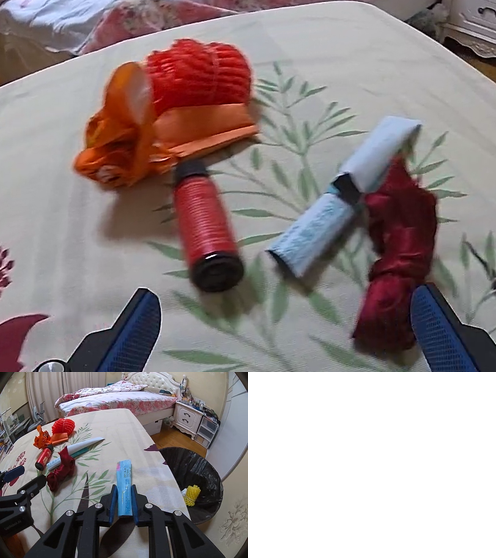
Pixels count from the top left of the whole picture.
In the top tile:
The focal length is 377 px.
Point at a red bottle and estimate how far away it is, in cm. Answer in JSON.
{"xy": [206, 229], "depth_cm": 15.2}
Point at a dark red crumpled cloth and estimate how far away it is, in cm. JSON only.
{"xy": [398, 248], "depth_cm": 14.3}
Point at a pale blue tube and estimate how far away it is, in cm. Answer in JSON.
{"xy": [341, 206], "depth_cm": 17.4}
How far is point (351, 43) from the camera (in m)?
0.32
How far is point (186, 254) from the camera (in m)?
0.15
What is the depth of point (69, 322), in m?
0.14
